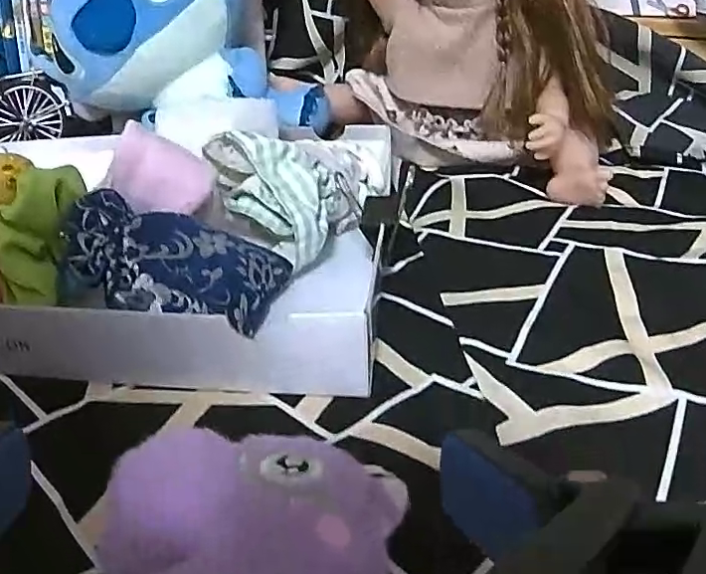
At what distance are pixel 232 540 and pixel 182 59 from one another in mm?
363

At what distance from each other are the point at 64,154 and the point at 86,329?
0.242m

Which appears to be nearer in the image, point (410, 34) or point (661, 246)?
point (661, 246)

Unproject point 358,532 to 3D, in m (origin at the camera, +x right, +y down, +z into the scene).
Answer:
(0.002, 0.057, 0.167)

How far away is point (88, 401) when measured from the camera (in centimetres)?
26.0

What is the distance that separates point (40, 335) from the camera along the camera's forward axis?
26.0 centimetres

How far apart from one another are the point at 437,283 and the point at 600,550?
0.855 feet

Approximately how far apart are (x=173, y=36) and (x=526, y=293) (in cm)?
27.3

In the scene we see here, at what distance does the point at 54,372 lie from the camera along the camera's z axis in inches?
10.59

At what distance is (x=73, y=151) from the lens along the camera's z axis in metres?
0.455

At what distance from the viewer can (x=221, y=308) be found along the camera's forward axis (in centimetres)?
27.3

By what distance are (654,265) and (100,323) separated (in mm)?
252

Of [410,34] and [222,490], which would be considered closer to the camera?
[222,490]

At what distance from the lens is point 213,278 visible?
284 mm

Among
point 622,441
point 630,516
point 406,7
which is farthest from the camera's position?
point 406,7

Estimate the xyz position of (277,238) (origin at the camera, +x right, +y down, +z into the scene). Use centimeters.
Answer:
(-3.3, -2.2, 32.6)

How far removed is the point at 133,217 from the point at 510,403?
0.173m

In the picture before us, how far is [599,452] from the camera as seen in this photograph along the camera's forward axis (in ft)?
0.756

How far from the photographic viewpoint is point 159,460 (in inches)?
7.43

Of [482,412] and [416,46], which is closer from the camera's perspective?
[482,412]

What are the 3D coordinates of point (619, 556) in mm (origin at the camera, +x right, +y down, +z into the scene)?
(33, 32, 81)

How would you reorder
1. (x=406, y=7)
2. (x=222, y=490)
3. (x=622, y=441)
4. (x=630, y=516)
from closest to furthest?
(x=630, y=516) < (x=222, y=490) < (x=622, y=441) < (x=406, y=7)

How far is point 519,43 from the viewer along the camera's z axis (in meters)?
0.429
